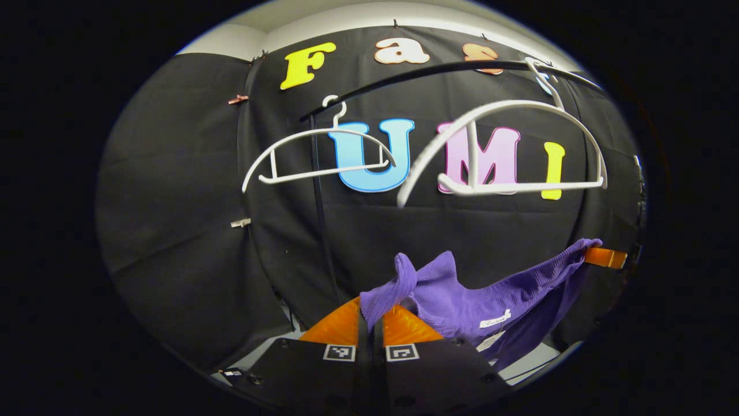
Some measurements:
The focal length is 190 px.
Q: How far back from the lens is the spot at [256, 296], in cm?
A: Roughly 79.7 cm.
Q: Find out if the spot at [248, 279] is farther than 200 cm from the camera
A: No
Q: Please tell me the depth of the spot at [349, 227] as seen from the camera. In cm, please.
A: 76.0 cm, roughly.
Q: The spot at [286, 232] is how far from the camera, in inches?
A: 33.1 in or so.
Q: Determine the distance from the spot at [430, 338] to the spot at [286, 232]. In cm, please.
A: Looks like 88.2 cm.
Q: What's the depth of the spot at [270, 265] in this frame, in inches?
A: It's about 34.5 in away.
